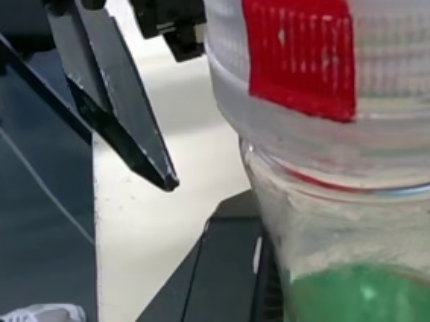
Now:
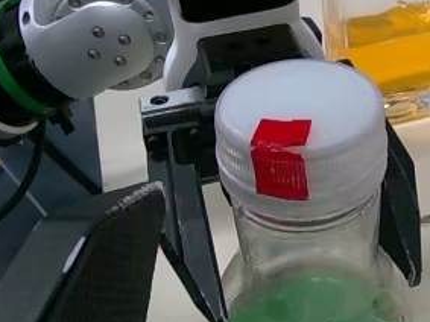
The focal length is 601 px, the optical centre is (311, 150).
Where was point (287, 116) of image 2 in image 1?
moved
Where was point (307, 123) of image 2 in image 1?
moved
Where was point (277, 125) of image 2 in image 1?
moved
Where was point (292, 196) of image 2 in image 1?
moved
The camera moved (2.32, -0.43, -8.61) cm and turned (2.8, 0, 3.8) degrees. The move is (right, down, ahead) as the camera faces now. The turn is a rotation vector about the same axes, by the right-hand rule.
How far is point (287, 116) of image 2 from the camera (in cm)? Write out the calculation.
Same point in image 1: it moved, so can't triangulate
Depth by eye ~ 12.6 cm
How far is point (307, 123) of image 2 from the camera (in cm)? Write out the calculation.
Same point in image 1: it moved, so can't triangulate
Depth by eye ~ 12.4 cm
